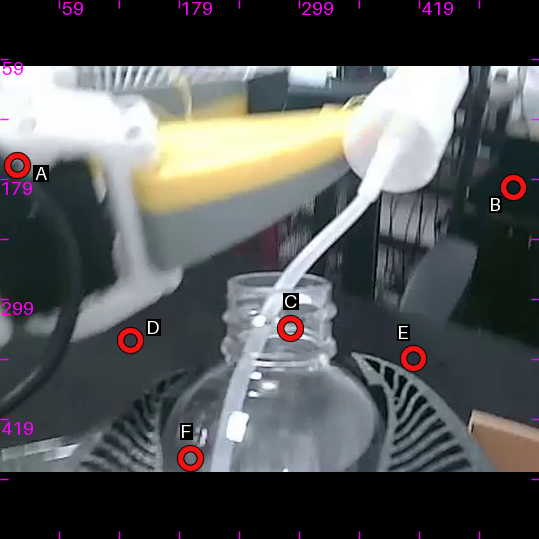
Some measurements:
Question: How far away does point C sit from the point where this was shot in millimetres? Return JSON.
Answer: {"value_mm": 108}

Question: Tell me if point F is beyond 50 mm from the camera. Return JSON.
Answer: {"value": true}

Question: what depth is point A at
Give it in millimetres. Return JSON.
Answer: {"value_mm": 108}

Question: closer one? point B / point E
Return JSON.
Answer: {"value": "point E"}

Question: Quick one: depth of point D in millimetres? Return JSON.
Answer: {"value_mm": 517}

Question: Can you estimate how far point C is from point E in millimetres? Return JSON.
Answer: {"value_mm": 418}

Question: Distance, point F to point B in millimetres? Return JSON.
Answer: {"value_mm": 1845}

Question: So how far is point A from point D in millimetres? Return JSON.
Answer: {"value_mm": 424}

